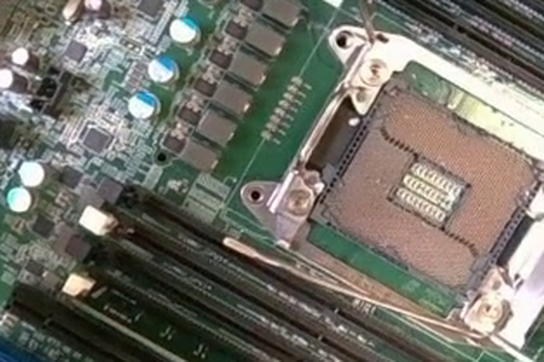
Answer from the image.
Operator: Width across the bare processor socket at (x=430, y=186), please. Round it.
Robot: 6 cm
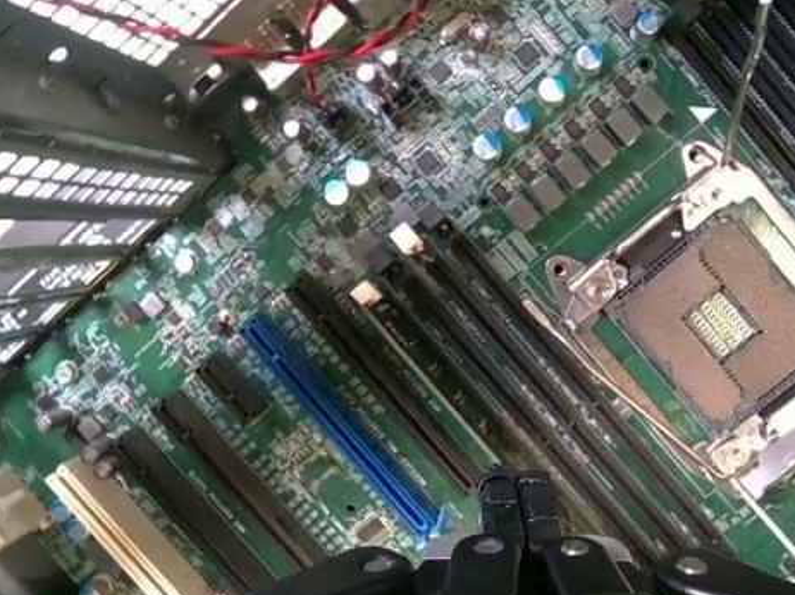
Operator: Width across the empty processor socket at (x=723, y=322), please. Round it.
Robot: 5 cm
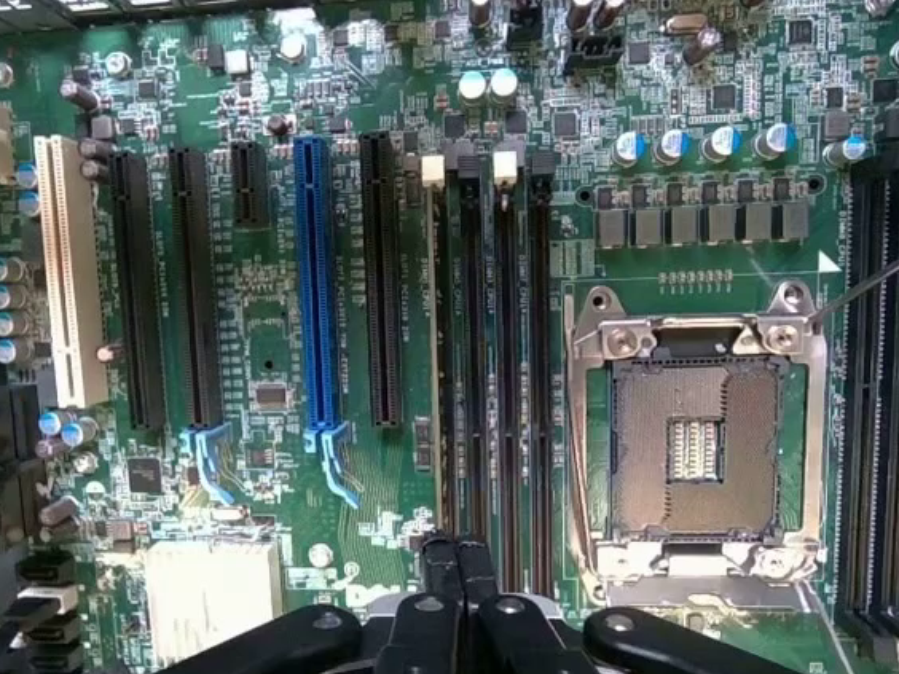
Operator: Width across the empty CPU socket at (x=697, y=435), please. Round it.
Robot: 5 cm
